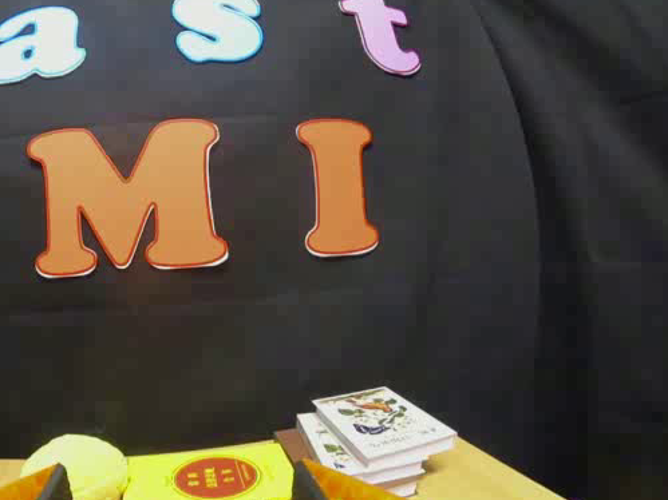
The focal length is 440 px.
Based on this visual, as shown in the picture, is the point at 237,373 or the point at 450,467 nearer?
the point at 450,467

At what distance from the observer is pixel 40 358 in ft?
2.192

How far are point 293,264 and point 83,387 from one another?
0.496 metres

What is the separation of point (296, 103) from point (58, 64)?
0.499 metres

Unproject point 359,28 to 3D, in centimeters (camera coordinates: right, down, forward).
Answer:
(11.1, -60.9, 95.0)

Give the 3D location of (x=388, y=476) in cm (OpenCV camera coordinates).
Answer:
(10.6, 36.2, 55.8)

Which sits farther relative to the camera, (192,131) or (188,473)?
(192,131)

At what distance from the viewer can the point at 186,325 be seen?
770 mm

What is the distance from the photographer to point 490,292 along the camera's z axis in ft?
3.320

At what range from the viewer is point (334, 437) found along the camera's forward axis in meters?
0.649

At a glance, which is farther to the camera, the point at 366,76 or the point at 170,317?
the point at 366,76

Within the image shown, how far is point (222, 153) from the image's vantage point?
80.1 centimetres

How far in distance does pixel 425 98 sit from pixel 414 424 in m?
0.812

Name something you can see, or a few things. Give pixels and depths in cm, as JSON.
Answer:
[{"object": "yellow box", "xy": [208, 484], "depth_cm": 53.2}]

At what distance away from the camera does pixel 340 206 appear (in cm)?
89.1

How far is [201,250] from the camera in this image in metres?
0.778

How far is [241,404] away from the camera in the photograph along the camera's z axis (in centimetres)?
80.3

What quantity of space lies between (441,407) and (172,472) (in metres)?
0.662
